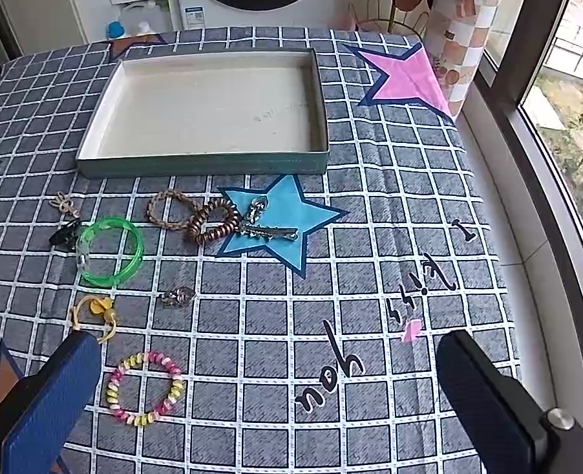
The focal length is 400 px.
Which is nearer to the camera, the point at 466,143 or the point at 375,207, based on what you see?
the point at 375,207

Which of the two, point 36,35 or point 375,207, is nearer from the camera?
point 375,207

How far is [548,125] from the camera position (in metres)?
1.09

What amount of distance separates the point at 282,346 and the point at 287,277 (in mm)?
70

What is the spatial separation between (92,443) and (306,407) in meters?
0.20

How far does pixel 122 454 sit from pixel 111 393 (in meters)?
0.06

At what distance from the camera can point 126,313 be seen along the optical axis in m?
0.36

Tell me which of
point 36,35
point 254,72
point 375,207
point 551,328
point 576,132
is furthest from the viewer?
point 576,132

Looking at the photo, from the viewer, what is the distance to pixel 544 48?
2.974 ft

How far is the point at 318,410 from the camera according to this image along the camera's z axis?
1.045ft

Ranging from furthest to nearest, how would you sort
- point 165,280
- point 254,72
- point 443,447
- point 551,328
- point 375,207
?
point 551,328 > point 254,72 > point 375,207 > point 165,280 > point 443,447

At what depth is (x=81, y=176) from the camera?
1.449 feet

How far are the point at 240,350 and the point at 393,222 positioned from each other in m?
0.21

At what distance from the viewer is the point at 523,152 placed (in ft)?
3.37

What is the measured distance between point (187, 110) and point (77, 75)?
0.25 m

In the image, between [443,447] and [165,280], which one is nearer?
[443,447]

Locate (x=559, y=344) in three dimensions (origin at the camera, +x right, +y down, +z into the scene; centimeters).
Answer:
(70.9, 28.7, 84.9)

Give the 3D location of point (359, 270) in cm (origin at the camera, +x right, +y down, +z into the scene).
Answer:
(6.7, 3.3, 38.9)

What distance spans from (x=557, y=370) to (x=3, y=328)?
1.16m

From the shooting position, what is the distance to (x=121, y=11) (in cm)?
126.7

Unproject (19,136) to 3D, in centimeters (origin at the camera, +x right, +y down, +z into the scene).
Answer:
(-40.8, -14.9, 48.4)

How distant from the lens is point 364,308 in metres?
0.37

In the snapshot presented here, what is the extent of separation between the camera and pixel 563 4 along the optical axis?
0.77 m
